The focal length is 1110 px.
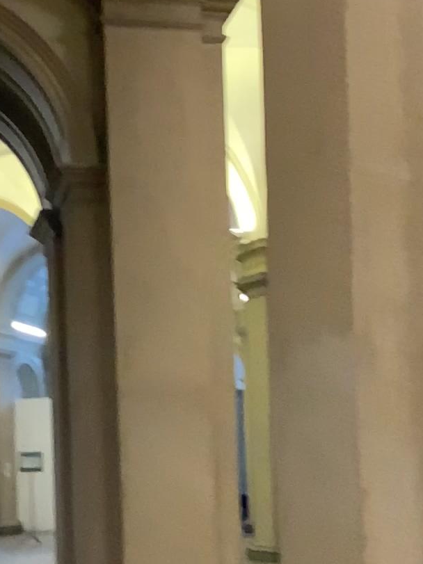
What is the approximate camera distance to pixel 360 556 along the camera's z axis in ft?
6.69

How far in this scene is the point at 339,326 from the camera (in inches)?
90.0

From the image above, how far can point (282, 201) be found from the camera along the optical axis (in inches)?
94.6

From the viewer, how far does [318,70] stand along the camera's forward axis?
2357mm

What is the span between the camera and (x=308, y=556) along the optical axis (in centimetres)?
230

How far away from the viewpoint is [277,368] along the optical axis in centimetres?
242

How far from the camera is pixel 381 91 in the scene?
2185 mm
